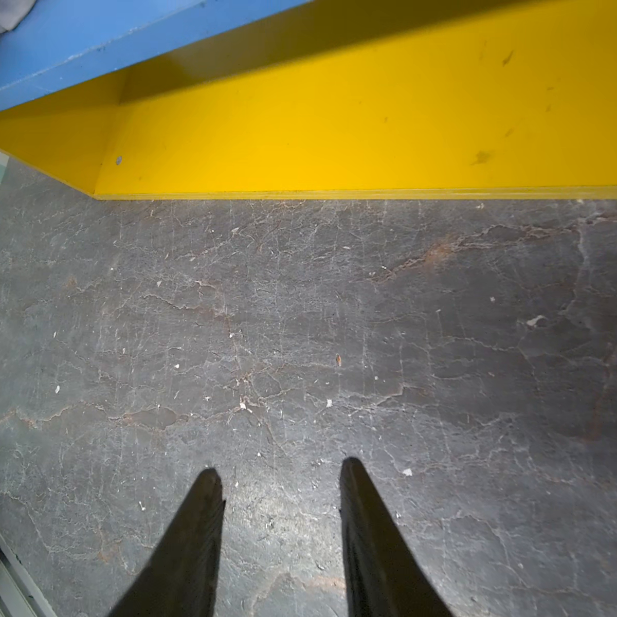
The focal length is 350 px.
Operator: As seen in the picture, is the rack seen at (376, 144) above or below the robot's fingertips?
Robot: above
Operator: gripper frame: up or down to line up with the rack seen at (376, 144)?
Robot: up
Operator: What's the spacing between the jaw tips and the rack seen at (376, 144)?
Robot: 0.20 meters
